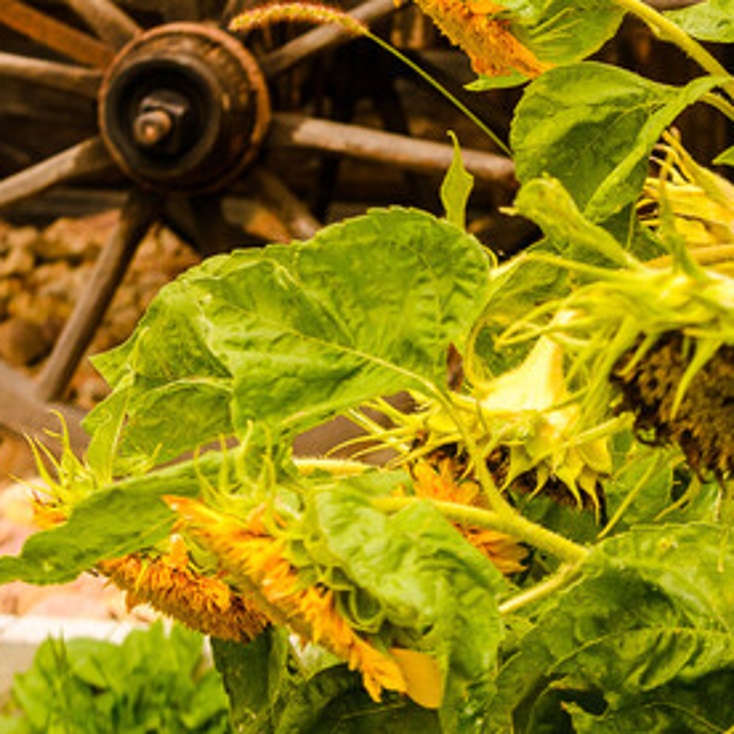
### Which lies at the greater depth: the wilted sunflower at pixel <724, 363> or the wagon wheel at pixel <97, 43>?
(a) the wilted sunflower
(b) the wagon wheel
(b) the wagon wheel

